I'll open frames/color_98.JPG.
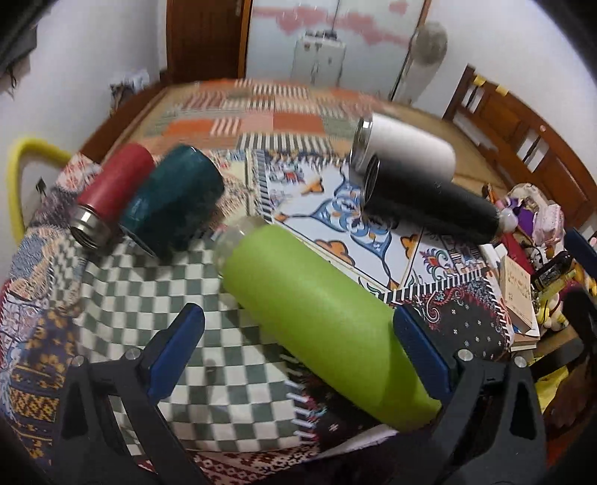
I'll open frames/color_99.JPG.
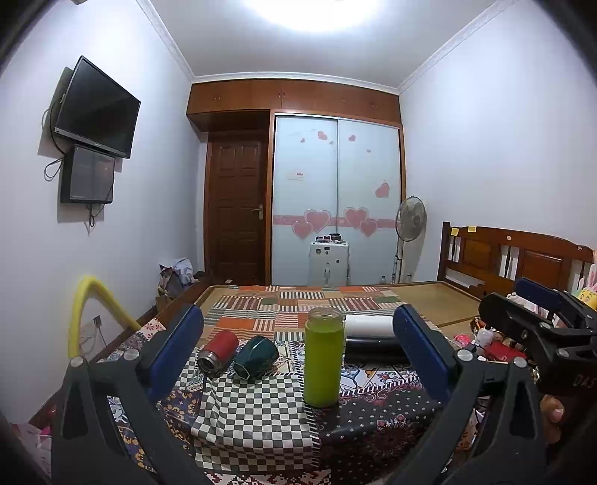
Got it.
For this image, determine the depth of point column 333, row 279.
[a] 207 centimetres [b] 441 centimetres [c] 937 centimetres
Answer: a
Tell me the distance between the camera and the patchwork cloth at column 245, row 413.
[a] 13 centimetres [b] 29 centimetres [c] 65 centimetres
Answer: b
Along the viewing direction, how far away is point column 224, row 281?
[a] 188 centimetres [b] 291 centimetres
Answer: b
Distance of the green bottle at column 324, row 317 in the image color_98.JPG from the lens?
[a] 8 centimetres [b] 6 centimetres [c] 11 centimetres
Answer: c
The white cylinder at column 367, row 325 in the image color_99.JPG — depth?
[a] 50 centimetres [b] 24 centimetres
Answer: a
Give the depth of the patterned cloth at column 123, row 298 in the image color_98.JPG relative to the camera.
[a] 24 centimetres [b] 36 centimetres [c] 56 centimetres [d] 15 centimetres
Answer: d
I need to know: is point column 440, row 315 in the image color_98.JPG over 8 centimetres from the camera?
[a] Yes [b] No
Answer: a
